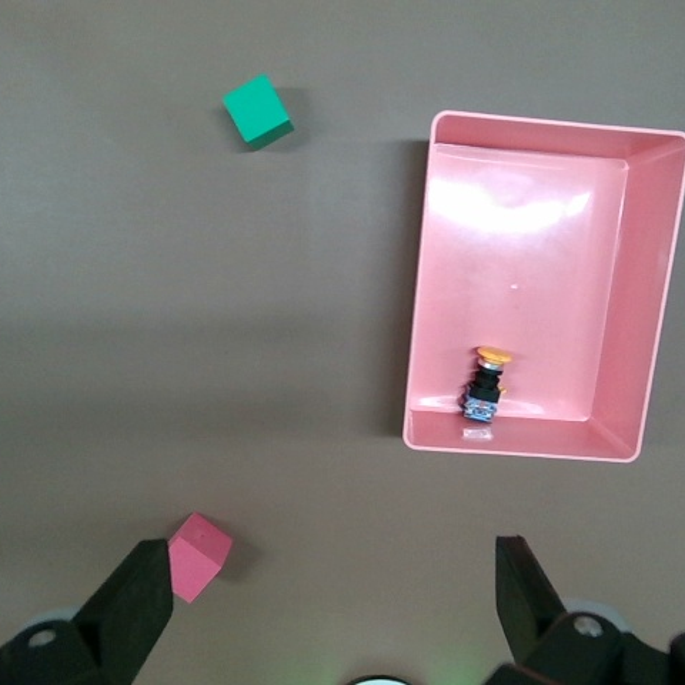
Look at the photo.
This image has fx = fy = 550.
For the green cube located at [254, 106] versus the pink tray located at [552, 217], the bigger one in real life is the pink tray.
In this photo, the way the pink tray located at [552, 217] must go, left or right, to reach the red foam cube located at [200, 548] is left.
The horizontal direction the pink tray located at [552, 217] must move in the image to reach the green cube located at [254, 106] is left.
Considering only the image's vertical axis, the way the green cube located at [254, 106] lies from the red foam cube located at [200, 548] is up.
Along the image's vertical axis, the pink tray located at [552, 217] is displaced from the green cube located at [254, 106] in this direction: down.
